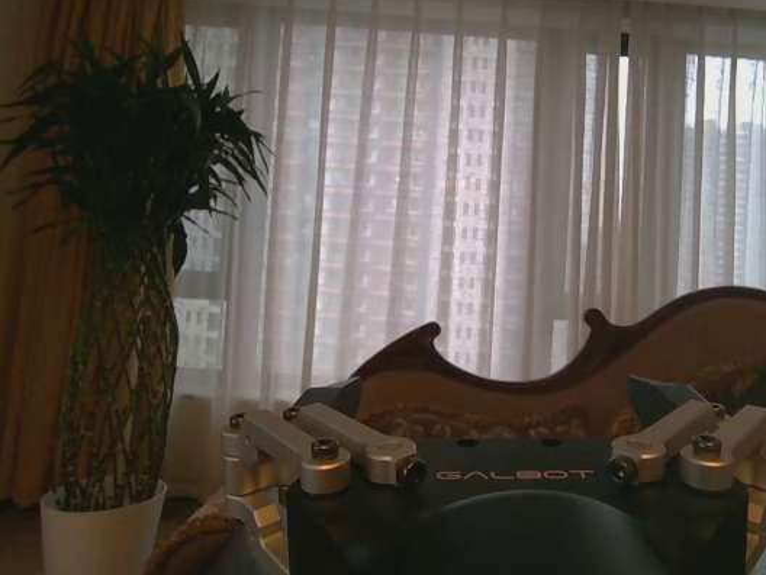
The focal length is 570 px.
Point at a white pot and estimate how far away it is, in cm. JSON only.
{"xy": [100, 542], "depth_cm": 161.8}
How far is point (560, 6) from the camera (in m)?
2.638
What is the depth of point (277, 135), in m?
2.540
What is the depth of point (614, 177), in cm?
262.3
